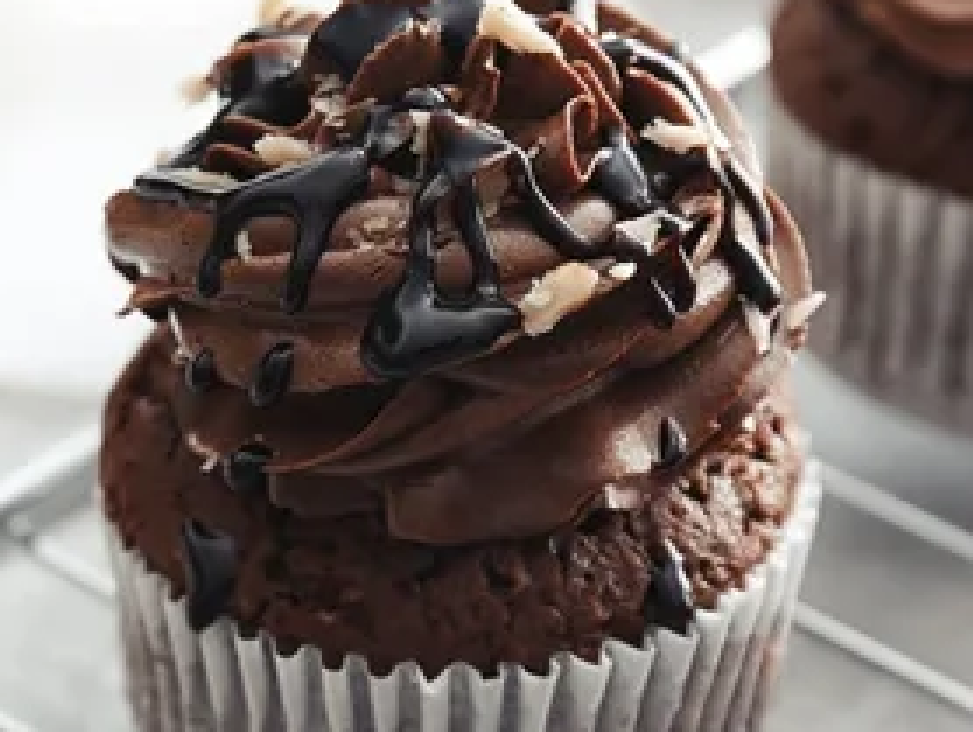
what depth is the chocolate frosting swirl @ column 460, row 257 at
Measure in centimeters.
Answer: The chocolate frosting swirl @ column 460, row 257 sits about 42.4 centimetres away.
Point column 341, row 565 is how far from the camera? Measure in centimeters.
Answer: I'd say 43.7 centimetres.
Tell me the distance from the camera to point column 491, row 712. Measure in centimeters.
Answer: Roughly 43.8 centimetres from the viewpoint.
Please tell me the depth of point column 960, row 155 as seen from the camera. Measure in centimeters.
Answer: Roughly 48.8 centimetres.
What's the distance to point column 288, row 229 from the camera position? Measure in centimeters.
Answer: I'd estimate 42.9 centimetres.
What is the distance between the chocolate frosting swirl @ column 460, row 257 and point column 960, row 155, measured point to point? Measure in centimeters.
Answer: approx 8.8 centimetres
Measure the straight-line distance from point column 288, row 229 to point column 491, row 712. Measure in centimeters.
Answer: Just about 5.2 centimetres.
